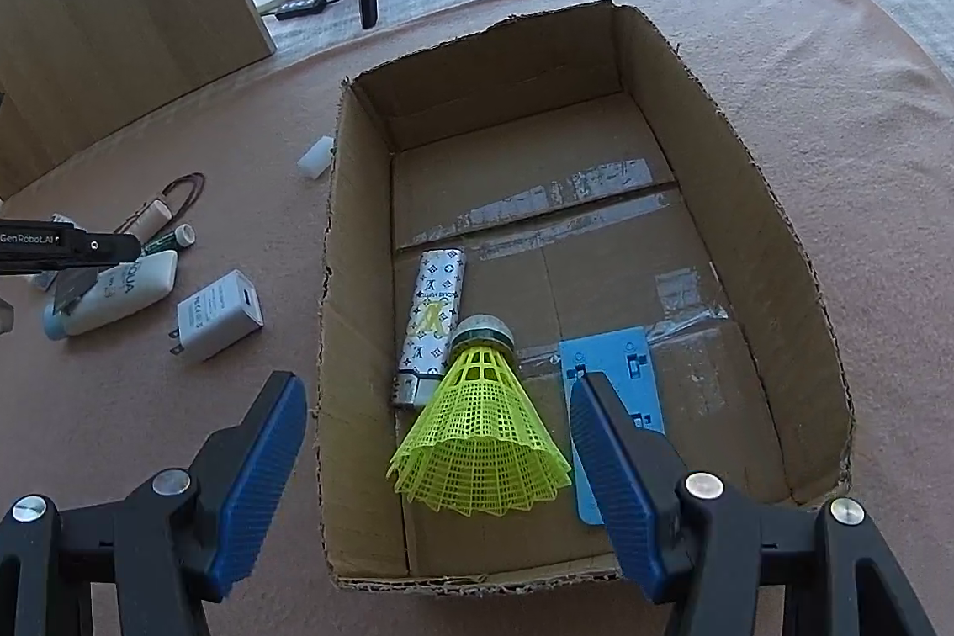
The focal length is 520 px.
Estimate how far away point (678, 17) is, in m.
0.327
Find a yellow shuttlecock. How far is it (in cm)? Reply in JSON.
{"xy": [476, 437], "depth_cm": 15.2}
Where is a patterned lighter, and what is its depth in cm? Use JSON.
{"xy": [434, 311], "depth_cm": 23.4}
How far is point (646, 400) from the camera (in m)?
0.183
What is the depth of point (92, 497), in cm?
25.1
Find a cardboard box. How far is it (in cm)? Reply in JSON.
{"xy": [754, 202], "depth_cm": 16.9}
